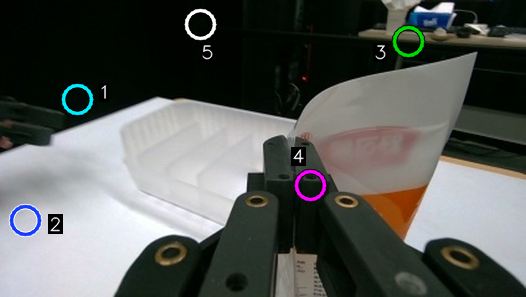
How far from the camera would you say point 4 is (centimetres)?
7.6 centimeters.
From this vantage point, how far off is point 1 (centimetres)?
109.2 centimeters.
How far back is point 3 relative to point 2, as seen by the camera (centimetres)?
61.8 centimeters.
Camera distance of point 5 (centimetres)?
142.9 centimeters.
